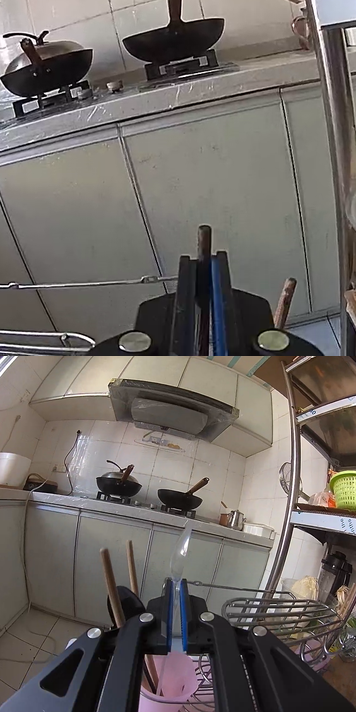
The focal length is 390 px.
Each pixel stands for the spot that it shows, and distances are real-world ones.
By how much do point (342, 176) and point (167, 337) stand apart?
1.384 feet

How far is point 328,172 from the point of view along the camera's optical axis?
92.7cm

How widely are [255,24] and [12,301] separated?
1285mm

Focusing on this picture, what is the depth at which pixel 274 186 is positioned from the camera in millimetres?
950

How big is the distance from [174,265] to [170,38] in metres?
0.622

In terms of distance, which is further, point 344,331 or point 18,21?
point 18,21

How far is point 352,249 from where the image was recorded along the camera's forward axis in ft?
1.572

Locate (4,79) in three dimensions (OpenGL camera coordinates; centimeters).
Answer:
(-55.9, 31.1, -113.3)

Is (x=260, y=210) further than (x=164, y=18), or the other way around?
(x=164, y=18)

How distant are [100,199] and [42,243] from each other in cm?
23.1

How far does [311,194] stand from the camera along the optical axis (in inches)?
37.37

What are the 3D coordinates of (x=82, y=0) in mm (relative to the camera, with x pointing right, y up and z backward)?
(-377, 677, -1359)

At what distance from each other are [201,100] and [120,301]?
625 mm

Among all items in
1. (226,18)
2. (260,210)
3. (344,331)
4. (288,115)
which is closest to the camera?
(344,331)

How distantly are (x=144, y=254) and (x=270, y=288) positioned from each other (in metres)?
0.366

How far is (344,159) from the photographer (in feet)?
1.441

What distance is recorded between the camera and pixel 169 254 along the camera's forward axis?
40.65 inches

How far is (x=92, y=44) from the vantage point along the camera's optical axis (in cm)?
141.3

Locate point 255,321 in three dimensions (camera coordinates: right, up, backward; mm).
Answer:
(18, -34, -87)

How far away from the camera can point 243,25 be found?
1344 millimetres

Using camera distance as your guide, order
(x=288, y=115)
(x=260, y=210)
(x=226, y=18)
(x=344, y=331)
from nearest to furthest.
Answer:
(x=344, y=331) < (x=288, y=115) < (x=260, y=210) < (x=226, y=18)

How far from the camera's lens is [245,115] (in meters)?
0.899
